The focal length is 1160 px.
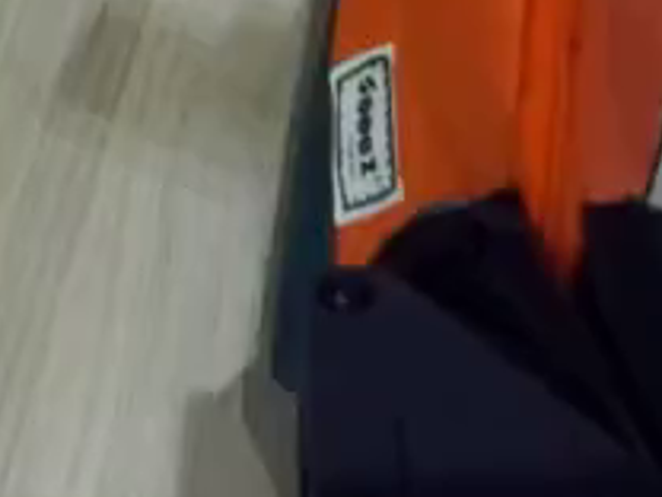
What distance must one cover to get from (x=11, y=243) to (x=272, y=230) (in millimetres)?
64

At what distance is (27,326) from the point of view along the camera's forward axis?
10.77 inches

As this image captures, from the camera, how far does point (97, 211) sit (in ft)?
0.936

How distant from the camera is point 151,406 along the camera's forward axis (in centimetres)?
27.3

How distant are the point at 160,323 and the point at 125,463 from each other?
0.109 feet

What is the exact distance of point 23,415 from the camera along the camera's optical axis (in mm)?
268

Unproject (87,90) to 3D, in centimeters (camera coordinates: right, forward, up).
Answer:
(-6.3, 29.5, 4.1)

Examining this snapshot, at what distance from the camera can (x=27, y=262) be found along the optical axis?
0.278 meters

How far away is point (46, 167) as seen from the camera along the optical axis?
286 millimetres

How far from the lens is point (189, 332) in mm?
280

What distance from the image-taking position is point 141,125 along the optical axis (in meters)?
0.294

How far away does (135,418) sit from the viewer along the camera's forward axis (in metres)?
0.272

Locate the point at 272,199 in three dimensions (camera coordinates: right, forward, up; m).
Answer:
(-0.015, 0.294, 0.013)

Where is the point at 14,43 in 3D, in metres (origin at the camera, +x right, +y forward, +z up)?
(-0.083, 0.295, 0.053)
